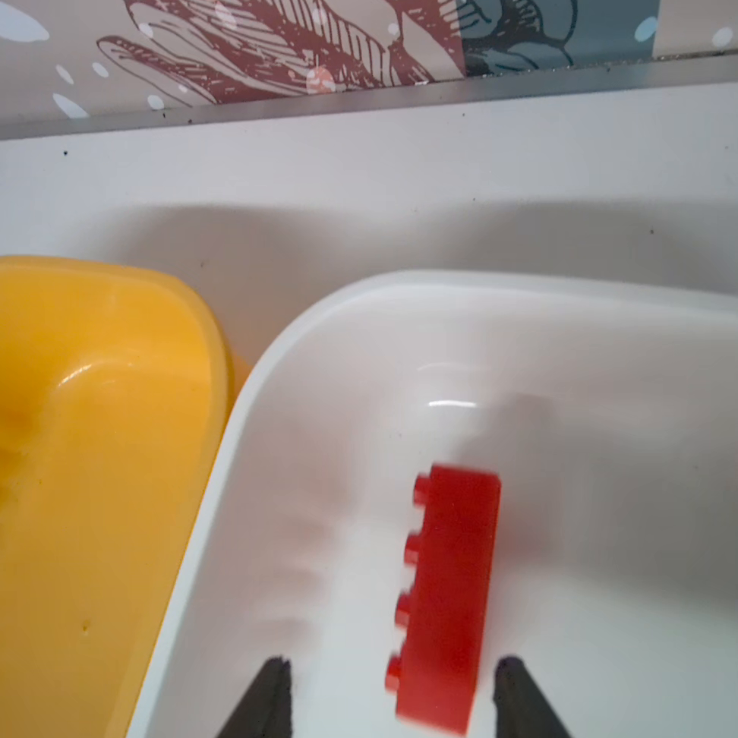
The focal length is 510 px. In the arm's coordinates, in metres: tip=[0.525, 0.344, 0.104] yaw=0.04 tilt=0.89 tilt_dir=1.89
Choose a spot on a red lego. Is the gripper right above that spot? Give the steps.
Red lego: at (432, 672)
Spot straight below the gripper: (453, 656)
Error right in the image: about -0.006 m
Error up in the image: about -0.004 m
Image right, in the arm's axes = (cos(yaw), sin(yaw)) = (cos(0.04), sin(0.04)) = (0.999, 0.040)
Image up, in the arm's axes = (-sin(yaw), cos(yaw)) = (-0.040, 0.999)
Move = error right * image right + error up * image up = -0.006 * (0.999, 0.040) + (-0.004) * (-0.040, 0.999) = (-0.006, -0.004) m
Goal = tip + move = (0.525, 0.344) + (-0.006, -0.004) = (0.519, 0.340) m
Distance to move = sqrt((-0.006)^2 + (-0.004)^2) = 0.007 m
Lined up (within 0.02 m)? 0.007 < 0.02, so yes
